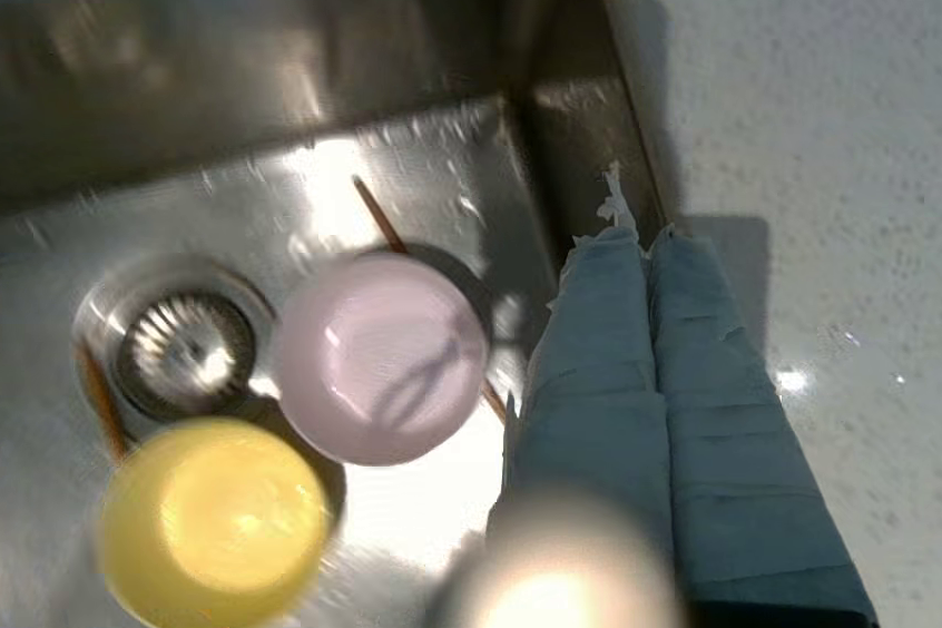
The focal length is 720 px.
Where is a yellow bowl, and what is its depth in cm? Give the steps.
Pixel: (214, 527)
Edges: (106, 499), (319, 561)
Size in pixels = sqrt((319 - 106)^2 + (561 - 499)^2) = 222 px
Actual size ≈ 11.6 cm
Depth = focal length * actual size / size in pixels = 720 * 11.6 / 222 = 37.6 cm
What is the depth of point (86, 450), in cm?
41.4
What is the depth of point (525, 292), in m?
0.458
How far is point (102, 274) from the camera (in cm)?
41.8
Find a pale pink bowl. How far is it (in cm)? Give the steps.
Pixel: (382, 345)
Edges: (350, 261), (409, 460)
Size in pixels = sqrt((409 - 350)^2 + (460 - 261)^2) = 208 px
Actual size ≈ 12.2 cm
Depth = focal length * actual size / size in pixels = 720 * 12.2 / 208 = 42.2 cm
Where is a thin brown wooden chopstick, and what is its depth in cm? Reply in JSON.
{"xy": [368, 198], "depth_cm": 44.4}
